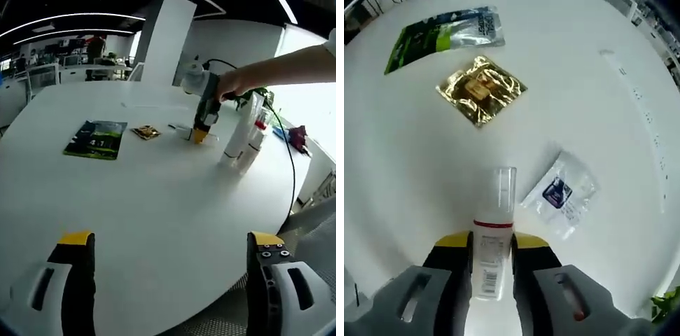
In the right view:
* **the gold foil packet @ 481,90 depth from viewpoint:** 12 cm
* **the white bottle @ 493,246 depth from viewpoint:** 10 cm
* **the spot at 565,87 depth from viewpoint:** 14 cm
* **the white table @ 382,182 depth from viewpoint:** 11 cm
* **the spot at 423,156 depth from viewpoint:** 12 cm
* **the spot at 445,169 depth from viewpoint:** 12 cm
